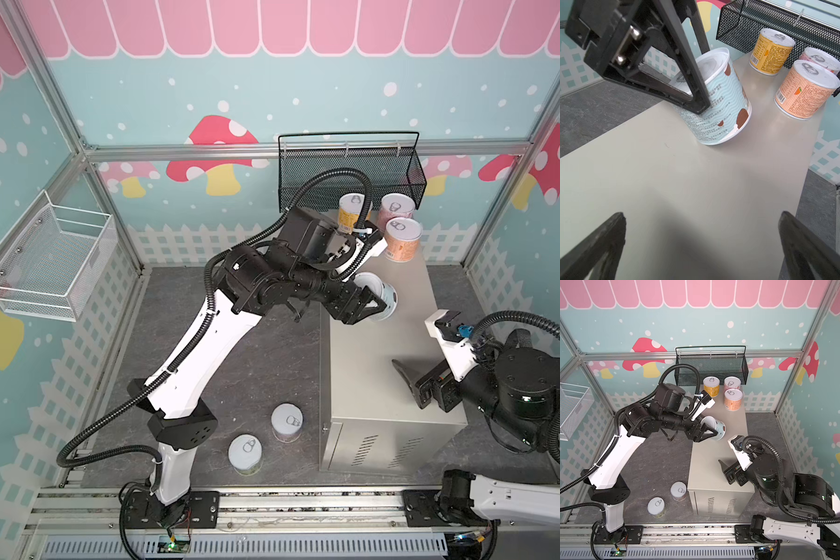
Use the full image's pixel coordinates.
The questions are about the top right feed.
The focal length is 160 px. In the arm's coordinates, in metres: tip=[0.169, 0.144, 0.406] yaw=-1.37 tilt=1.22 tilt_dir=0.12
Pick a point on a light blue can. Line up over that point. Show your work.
Light blue can: at (721, 107)
Spot straight below the gripper: (688, 241)
Offset right in the picture ≈ 0.017 m
Offset up in the picture ≈ 0.089 m
Picture right, in the arm's axes = (cos(yaw), sin(yaw)) = (cos(-1.37), sin(-1.37)) = (0.199, -0.980)
Picture up, in the arm's axes = (-sin(yaw), cos(yaw)) = (0.980, 0.199)
Move = offset right × picture right + offset up × picture up = 0.017 × (0.199, -0.980) + 0.089 × (0.980, 0.199) = (0.091, 0.001) m
Goal = tip + move = (0.169, 0.144) + (0.091, 0.001) = (0.260, 0.145) m
Distance to move = √(0.091² + 0.001²) = 0.091 m
Lined up to begin with (within 0.02 m)? 0.091 ≥ 0.02, so no
